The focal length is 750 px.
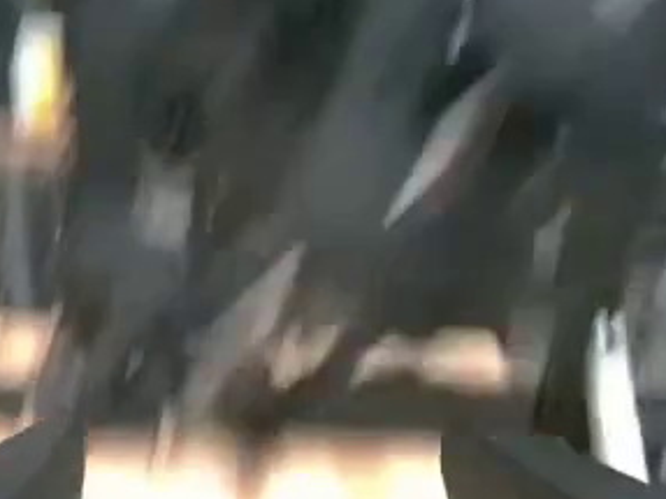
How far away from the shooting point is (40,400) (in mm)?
597

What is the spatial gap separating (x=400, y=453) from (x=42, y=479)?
54.2 centimetres

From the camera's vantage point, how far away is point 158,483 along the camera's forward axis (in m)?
0.52

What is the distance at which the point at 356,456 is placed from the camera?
587 millimetres

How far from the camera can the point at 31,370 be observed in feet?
2.17

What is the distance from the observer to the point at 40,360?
68.8 cm

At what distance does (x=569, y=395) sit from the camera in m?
0.59

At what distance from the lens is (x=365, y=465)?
0.58 m

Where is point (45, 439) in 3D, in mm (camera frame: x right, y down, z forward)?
(-35, 23, 86)

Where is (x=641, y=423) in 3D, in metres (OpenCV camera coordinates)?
(0.240, 0.139, 0.631)

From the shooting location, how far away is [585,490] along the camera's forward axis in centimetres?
8.1

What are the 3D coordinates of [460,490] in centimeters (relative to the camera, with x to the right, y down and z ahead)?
(1.7, 3.3, 10.3)

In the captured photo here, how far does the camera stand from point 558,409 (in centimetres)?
60.2
